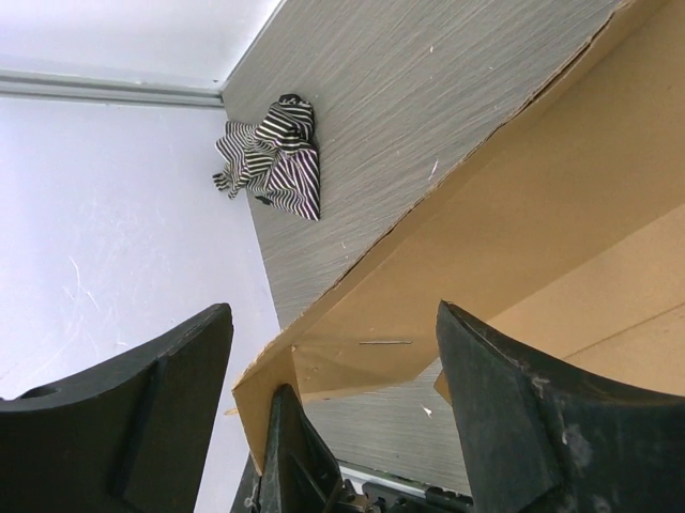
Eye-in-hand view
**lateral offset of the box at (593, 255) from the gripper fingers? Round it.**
right: 20 cm

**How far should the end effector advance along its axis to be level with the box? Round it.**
12 cm

